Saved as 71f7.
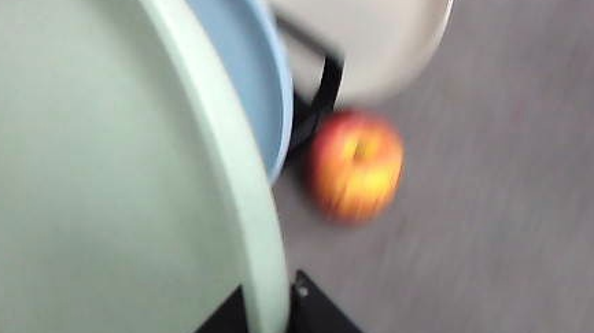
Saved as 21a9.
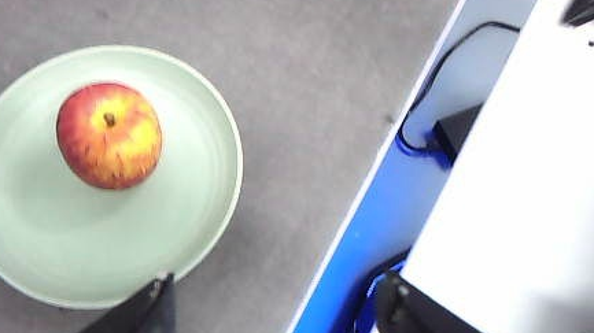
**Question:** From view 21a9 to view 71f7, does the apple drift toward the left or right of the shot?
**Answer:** Right

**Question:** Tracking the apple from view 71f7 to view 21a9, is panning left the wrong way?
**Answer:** No

